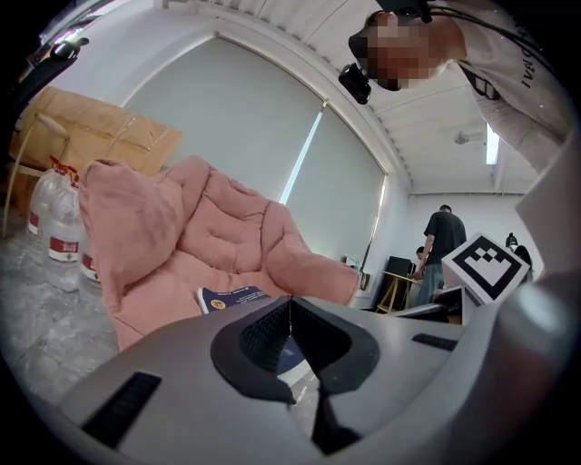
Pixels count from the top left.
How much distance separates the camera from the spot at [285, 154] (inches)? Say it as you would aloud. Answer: Forty-seven inches.
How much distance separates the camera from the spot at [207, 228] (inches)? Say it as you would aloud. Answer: Twenty inches.
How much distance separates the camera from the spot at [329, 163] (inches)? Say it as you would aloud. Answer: Fifty-eight inches.
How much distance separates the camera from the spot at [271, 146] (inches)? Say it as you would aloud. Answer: Forty-four inches.
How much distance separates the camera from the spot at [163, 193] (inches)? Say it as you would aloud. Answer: Eleven inches.
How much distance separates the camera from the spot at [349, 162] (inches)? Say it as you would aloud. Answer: Sixty-five inches.
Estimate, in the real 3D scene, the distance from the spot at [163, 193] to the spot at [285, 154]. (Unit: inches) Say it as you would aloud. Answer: Forty-five inches.
